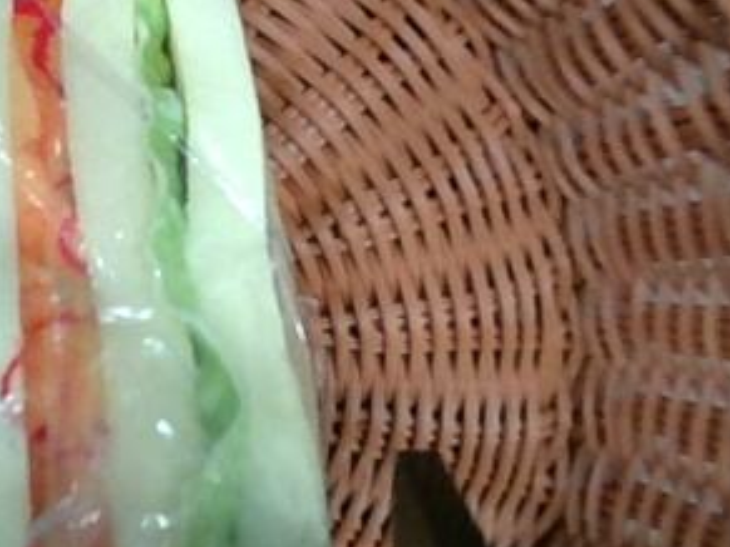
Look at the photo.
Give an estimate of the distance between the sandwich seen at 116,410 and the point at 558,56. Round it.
11 cm.

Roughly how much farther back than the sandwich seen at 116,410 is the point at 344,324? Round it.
8 cm.

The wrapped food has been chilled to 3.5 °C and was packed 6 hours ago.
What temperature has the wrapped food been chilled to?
3.5 °C

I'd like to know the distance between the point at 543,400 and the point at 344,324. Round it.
4 cm.

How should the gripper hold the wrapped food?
Grip it gently, without squashing it.

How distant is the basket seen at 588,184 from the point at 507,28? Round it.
3 cm.

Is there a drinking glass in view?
No, there is no drinking glass in view.

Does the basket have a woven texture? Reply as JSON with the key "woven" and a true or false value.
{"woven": true}

